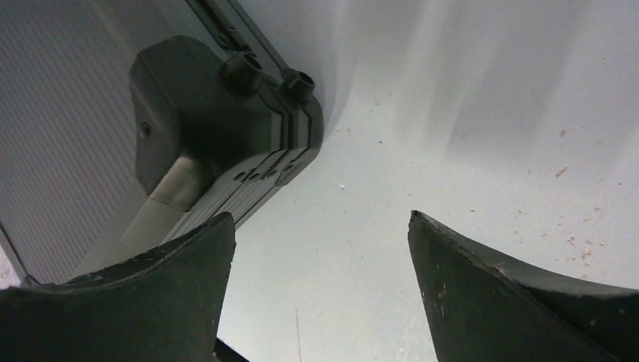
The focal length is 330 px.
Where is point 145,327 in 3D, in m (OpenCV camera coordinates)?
(-0.041, 0.033, 0.074)

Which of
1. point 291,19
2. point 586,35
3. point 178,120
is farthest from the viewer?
point 291,19

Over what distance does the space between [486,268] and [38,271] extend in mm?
243

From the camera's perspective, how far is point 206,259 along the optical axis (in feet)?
0.368

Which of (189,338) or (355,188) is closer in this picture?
(189,338)

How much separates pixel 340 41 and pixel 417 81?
0.050 metres

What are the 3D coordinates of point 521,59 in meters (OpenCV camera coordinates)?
(0.091, -0.056, 0.147)

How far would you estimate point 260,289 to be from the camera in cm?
24.5

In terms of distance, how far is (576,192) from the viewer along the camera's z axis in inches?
5.75

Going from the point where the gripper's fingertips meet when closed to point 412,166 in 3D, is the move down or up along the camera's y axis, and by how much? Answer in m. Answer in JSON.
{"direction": "up", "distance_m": 0.026}

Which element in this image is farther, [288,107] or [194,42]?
[288,107]

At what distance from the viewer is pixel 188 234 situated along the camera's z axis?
4.45 inches

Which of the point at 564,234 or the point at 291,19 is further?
the point at 291,19

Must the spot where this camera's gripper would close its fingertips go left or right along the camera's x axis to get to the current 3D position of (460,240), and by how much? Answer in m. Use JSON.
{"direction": "right", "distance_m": 0.046}

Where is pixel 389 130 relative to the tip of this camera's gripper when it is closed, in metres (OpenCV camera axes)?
(0.038, -0.046, 0.030)

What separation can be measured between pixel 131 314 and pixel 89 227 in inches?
4.53

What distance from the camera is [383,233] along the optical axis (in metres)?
0.192

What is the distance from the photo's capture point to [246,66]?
12.5 centimetres

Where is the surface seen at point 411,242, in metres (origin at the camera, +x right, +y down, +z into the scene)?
(0.040, 0.027, 0.147)

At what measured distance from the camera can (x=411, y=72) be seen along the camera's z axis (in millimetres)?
169

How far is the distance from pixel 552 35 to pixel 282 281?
0.686 feet

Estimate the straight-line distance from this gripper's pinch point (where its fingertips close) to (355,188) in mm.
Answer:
52

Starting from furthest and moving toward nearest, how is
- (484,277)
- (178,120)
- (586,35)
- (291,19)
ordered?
(291,19), (586,35), (178,120), (484,277)

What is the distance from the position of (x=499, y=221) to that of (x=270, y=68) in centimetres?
14.0

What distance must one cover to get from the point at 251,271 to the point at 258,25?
0.569 feet

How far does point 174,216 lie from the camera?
13.6 centimetres

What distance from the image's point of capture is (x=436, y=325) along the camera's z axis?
11.4 cm
